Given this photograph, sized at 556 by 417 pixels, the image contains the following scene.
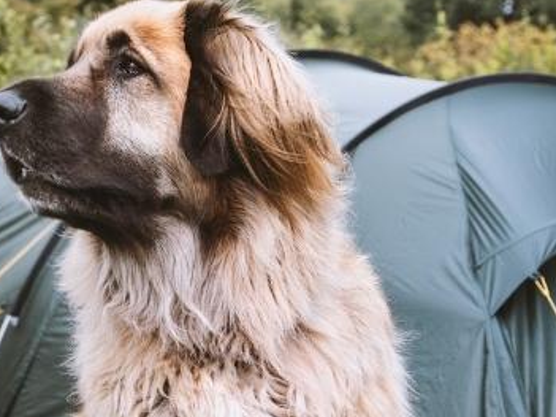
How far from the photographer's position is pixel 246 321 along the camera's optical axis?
8.03 ft

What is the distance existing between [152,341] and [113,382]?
0.47 feet

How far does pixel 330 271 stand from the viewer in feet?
8.43

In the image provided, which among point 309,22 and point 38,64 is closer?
point 38,64

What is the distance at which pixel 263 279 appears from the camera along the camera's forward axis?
2482 millimetres

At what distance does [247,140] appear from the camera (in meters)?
2.47

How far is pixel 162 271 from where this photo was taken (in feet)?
8.15

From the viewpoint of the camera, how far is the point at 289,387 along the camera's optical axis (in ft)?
7.94

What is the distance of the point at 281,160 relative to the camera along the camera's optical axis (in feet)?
8.18

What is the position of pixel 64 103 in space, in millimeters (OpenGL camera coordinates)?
(-516, 253, -2401)

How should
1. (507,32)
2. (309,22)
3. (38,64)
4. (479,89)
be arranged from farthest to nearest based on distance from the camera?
(309,22) > (507,32) > (38,64) > (479,89)

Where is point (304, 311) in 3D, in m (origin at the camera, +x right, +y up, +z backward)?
(0.07, -0.26, -2.49)

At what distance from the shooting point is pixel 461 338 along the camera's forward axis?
129 inches

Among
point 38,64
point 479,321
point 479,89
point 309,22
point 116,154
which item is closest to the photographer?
point 116,154

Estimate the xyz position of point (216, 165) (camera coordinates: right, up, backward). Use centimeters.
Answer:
(-15, 10, -241)

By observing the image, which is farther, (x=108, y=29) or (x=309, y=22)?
(x=309, y=22)

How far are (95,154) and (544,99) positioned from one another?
2.26m

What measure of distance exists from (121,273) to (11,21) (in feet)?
32.1

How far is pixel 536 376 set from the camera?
3.30 metres

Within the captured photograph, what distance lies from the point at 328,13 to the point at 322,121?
103 feet

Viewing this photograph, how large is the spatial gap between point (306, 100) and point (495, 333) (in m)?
1.14

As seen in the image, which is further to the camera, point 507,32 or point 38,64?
point 507,32

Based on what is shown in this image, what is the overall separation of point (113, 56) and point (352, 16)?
40600 millimetres
